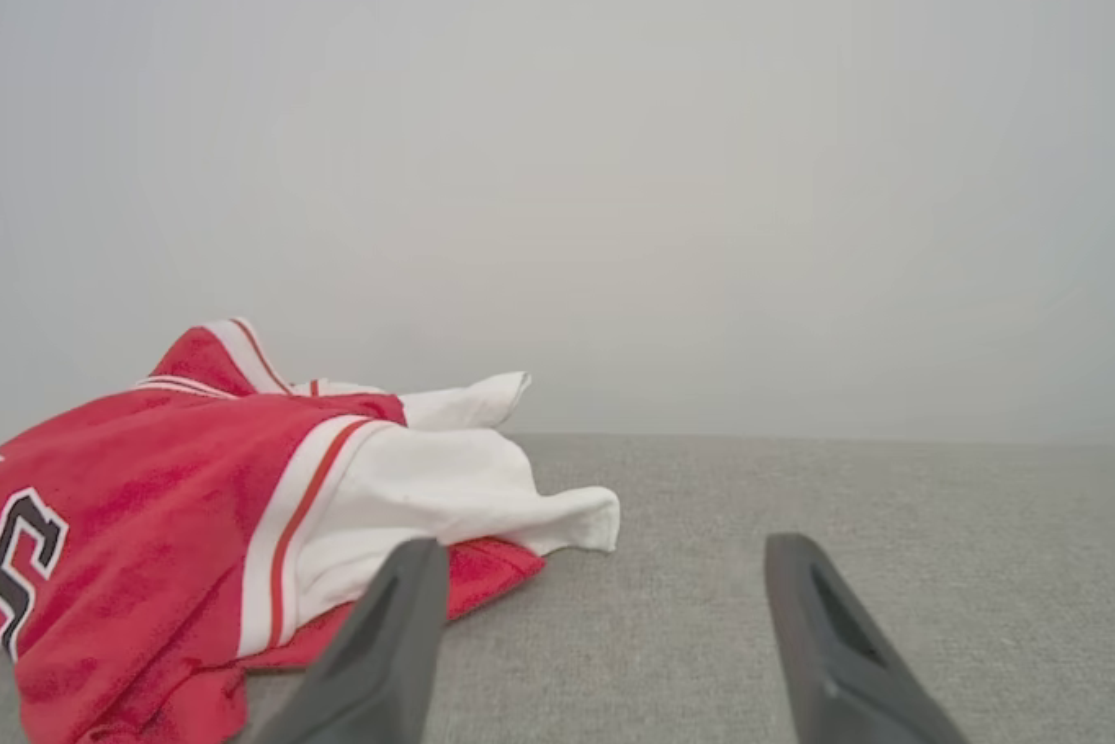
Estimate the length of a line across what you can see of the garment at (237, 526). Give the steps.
Physical size: about 24.3 cm
Edges: (3, 650), (525, 374)
Size in the image = sqrt((525 - 3)^2 + (650 - 374)^2) = 590 px
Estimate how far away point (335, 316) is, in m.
0.57
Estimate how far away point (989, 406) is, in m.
0.62
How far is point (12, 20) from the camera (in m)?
0.47
